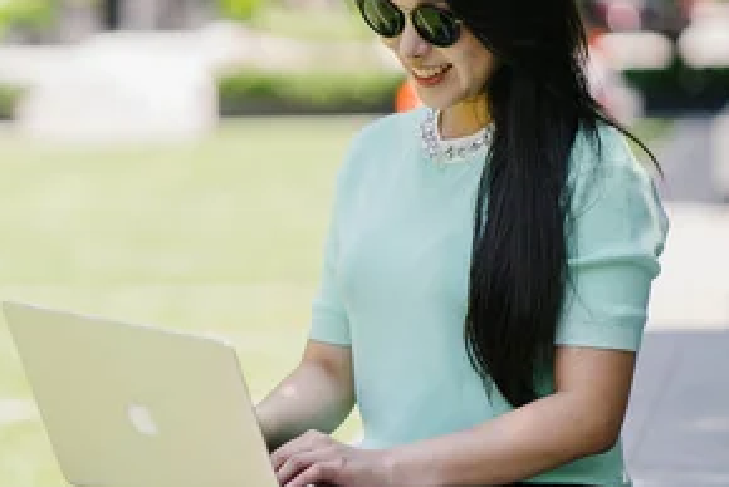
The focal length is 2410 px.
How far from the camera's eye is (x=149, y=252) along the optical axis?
570 inches

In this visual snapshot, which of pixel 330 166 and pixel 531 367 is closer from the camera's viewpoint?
pixel 531 367

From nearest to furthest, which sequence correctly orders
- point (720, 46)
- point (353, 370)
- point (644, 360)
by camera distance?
1. point (353, 370)
2. point (644, 360)
3. point (720, 46)

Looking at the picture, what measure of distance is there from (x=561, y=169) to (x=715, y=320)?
7.27m

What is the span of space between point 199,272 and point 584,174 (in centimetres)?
957

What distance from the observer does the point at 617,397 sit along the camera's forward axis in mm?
3878

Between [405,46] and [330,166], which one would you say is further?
[330,166]

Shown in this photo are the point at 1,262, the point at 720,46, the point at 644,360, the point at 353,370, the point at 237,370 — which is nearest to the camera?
the point at 237,370

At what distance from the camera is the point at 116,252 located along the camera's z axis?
47.5ft

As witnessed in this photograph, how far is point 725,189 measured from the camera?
16.2m

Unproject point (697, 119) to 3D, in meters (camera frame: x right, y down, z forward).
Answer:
(3.57, -1.34, 26.07)

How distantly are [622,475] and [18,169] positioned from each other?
1767 cm

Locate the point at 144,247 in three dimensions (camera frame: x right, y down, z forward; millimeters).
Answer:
(-1347, 23, 14752)

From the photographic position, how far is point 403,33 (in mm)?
3927

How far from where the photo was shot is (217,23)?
49.6 m

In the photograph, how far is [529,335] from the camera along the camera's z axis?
3.86 meters

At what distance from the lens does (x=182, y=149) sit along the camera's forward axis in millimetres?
23615

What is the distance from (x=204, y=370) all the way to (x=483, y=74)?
782 mm

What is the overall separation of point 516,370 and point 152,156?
62.0 feet

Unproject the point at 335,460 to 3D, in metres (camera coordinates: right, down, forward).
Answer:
(-0.05, 0.34, 3.80)

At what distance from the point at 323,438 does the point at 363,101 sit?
23.5m

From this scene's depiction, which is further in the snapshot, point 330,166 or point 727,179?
point 330,166

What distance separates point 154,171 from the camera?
20.8 meters
